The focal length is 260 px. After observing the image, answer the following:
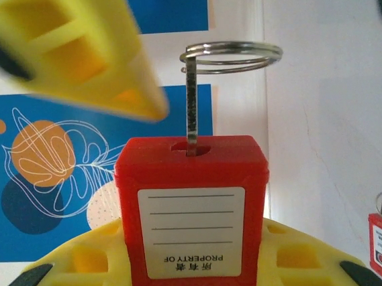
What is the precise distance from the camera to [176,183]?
0.214 feet

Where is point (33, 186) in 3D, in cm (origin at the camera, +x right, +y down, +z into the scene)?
(-38.6, 10.6, 64.8)

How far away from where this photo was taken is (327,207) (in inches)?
12.93

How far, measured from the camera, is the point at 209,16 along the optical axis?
60.2cm

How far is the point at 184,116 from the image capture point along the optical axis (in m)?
0.62

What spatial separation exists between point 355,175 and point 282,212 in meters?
0.28

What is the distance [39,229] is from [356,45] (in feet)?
2.44

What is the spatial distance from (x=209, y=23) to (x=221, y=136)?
593 millimetres

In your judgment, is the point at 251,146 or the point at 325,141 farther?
the point at 325,141

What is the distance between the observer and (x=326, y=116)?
319 millimetres

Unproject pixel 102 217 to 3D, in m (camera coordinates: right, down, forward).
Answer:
(-0.216, 0.182, 0.647)

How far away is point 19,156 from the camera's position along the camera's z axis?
0.64 m

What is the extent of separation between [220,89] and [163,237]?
56.6 centimetres

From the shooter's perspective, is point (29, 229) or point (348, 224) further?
point (29, 229)

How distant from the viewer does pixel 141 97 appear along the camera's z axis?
0.07 m

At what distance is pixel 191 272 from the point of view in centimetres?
7.4

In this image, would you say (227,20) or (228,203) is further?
(227,20)
